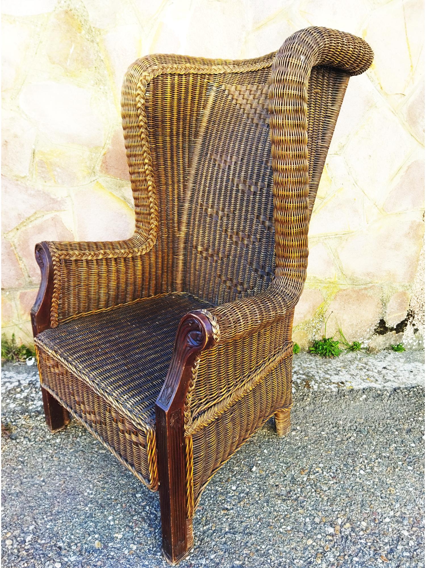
Input: Measured from the camera, is the high backrest near 234,159 farther than the chair seat near 116,372?
Output: yes
Input: Find the depth of the carved wooden arm support near 173,433. (Unit: meters)
Output: about 1.24 m
Input: Depth estimate for the spot at pixel 15,336, please. (Unit: meters)
Output: about 2.11 m
Input: depth of the spot at pixel 255,445
(Unit: meters)
Output: about 1.70 m
